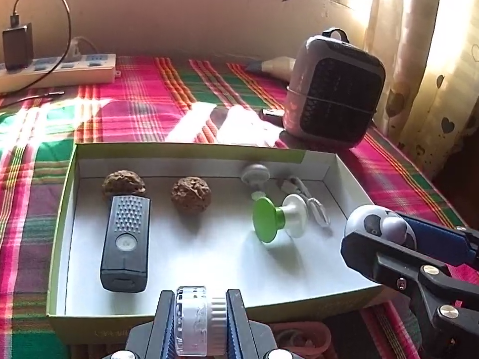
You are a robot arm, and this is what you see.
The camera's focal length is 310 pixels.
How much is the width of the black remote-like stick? 0.026 meters
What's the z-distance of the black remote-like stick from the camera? 0.167 meters
